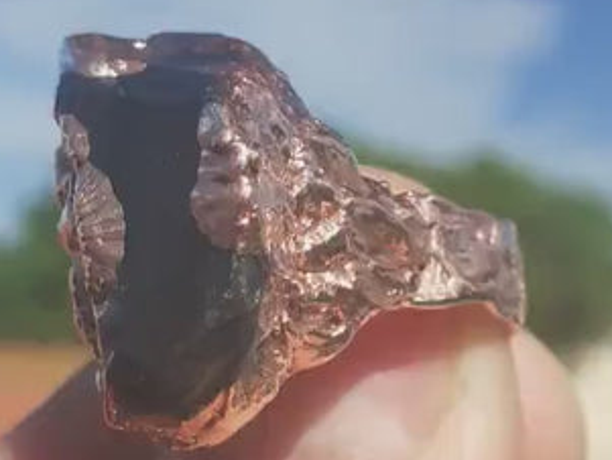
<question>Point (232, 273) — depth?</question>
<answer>13 centimeters.</answer>
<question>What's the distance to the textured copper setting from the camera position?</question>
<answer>13 centimeters.</answer>
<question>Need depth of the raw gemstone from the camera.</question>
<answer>13 centimeters.</answer>
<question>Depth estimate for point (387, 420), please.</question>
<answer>14 centimeters.</answer>
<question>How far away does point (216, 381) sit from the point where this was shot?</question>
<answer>13 centimeters.</answer>
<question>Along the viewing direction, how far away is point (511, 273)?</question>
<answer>14 centimeters.</answer>
